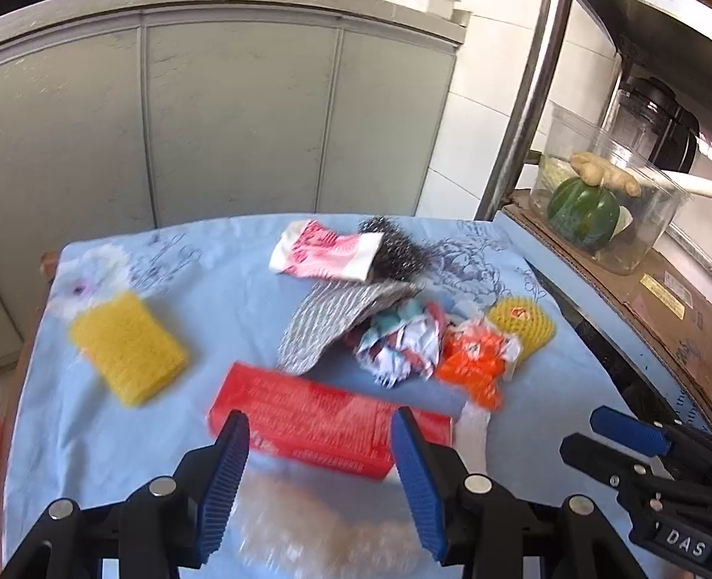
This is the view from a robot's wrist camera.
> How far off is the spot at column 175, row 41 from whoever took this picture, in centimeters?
About 46.3 cm from the camera.
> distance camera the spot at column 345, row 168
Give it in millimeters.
Roughly 879 mm.
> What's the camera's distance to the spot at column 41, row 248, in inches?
It's about 20.0 in away.
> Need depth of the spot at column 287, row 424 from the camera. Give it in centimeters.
Depth: 18.0 cm.
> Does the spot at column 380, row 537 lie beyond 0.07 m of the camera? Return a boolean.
True
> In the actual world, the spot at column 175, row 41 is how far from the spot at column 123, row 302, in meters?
They're about 0.528 m apart.
